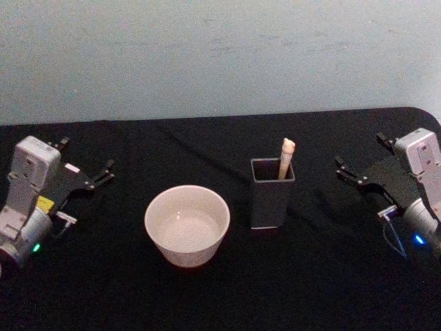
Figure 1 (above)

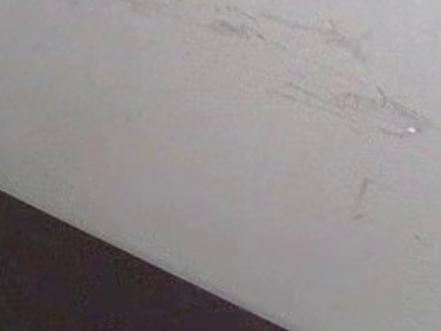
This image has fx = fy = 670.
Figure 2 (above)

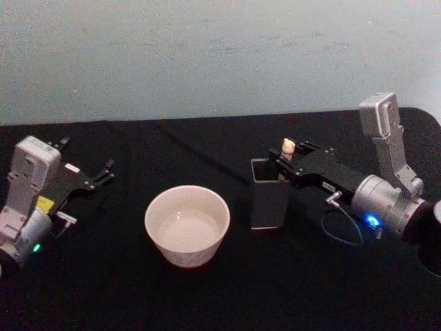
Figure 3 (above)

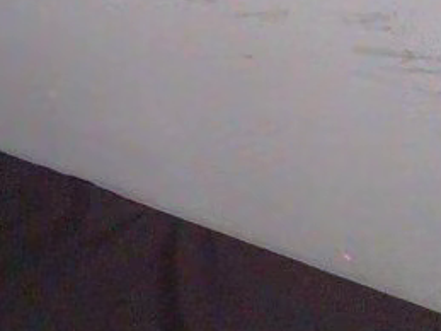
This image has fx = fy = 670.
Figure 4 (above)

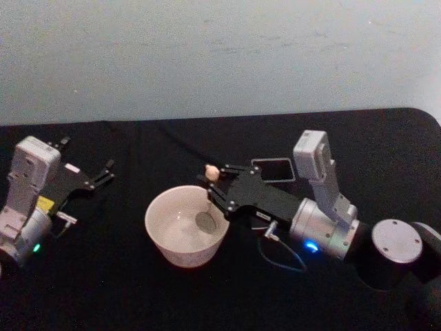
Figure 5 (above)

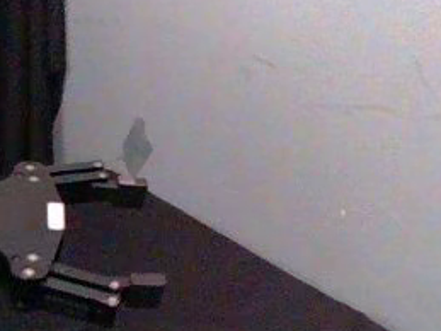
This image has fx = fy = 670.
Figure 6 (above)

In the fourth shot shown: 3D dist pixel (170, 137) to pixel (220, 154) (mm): 47
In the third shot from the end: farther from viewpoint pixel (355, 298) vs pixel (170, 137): pixel (170, 137)
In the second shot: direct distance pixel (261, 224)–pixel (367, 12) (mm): 142
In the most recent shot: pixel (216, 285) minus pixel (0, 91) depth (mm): -360
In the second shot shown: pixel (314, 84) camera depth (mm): 398
